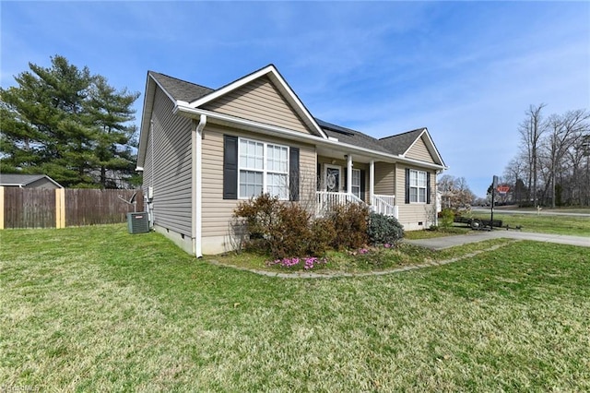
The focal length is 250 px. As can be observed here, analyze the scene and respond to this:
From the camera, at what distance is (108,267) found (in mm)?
5508

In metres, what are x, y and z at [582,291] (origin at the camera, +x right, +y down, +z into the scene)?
(4.96, 1.65, 4.28)

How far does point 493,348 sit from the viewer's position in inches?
104

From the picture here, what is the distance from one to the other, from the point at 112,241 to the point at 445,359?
32.5ft

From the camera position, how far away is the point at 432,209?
1395cm

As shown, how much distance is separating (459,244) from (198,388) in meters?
9.14

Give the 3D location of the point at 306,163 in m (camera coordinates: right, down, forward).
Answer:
(0.41, -1.16, 8.76)

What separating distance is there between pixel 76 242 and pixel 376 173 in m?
12.8

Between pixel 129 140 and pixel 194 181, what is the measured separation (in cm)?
2416

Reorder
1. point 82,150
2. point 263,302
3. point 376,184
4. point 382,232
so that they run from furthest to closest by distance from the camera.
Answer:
point 82,150
point 376,184
point 382,232
point 263,302

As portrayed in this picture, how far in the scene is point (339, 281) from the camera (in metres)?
4.74

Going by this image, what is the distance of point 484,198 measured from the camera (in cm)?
7294

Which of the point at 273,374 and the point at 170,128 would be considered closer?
the point at 273,374

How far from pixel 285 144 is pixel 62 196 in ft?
40.2

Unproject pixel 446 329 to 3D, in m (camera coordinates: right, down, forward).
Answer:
(1.85, 1.62, 3.02)

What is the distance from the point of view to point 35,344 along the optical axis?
2.65 m

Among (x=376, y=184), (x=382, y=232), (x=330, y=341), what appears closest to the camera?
(x=330, y=341)

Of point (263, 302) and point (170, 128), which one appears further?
point (170, 128)

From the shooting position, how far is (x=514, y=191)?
54.7 m

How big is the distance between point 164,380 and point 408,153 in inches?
520

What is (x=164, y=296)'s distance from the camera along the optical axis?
156 inches

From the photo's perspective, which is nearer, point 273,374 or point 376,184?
point 273,374

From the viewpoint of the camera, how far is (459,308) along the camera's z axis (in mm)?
3598
